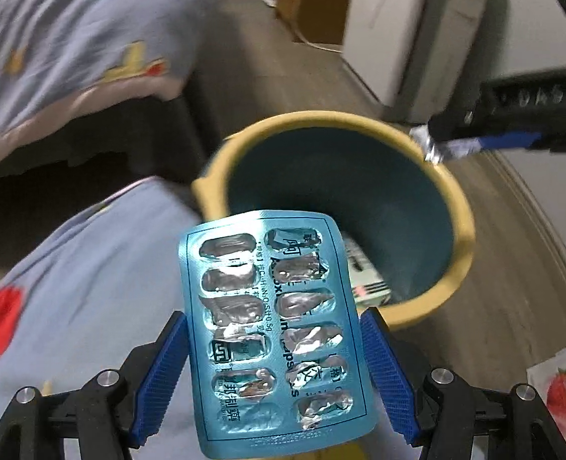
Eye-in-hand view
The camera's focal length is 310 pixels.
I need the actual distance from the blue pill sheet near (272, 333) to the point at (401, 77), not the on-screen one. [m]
0.833 metres
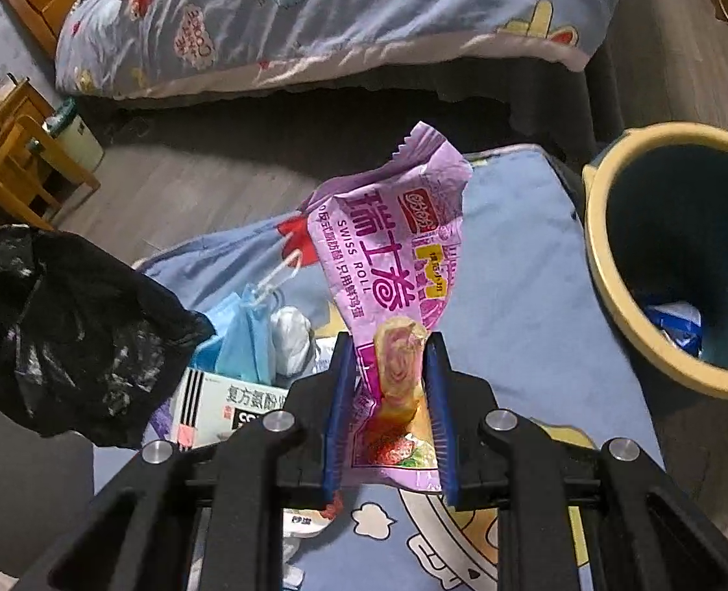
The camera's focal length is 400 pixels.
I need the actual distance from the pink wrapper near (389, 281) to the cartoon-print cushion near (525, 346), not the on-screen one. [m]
0.188 metres
